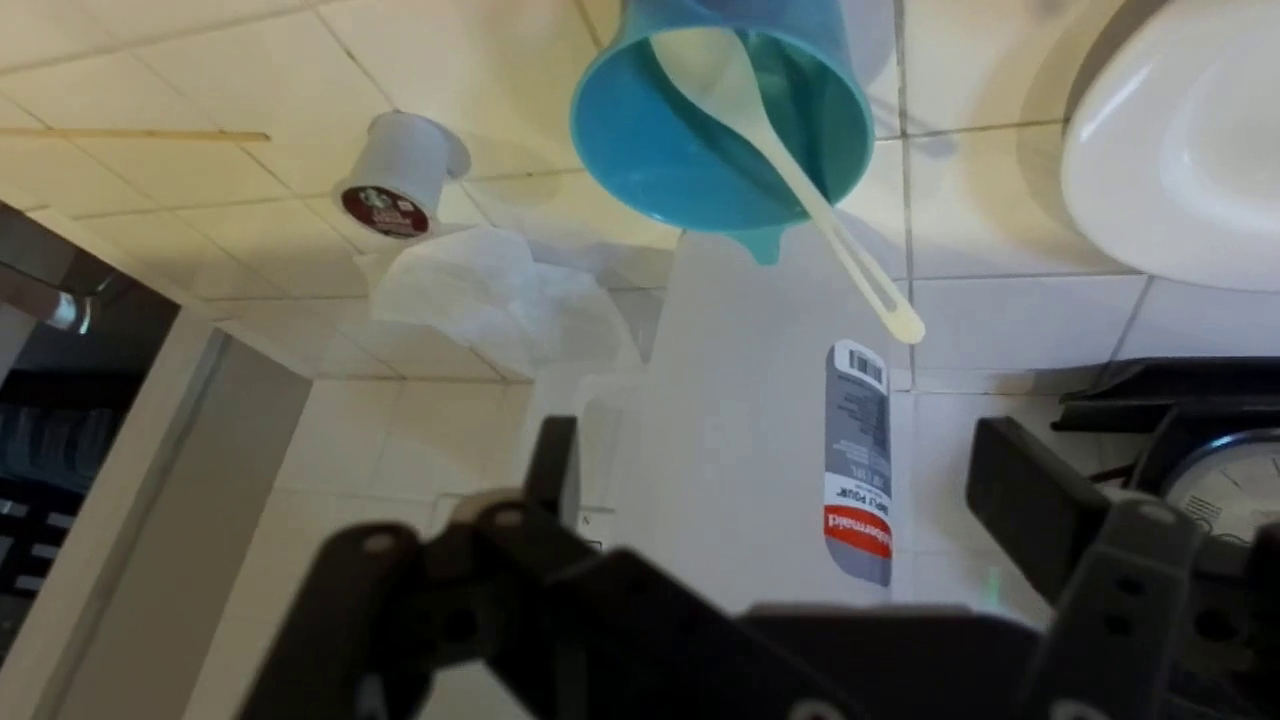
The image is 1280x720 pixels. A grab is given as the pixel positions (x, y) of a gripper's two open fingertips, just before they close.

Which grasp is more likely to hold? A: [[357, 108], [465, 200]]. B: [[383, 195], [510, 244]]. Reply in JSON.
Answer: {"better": "A", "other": "slips"}

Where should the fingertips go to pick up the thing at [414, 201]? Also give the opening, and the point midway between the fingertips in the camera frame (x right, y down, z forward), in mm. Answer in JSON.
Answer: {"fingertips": [[330, 129], [474, 192]], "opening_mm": 70, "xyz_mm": [-115, -97, 355]}

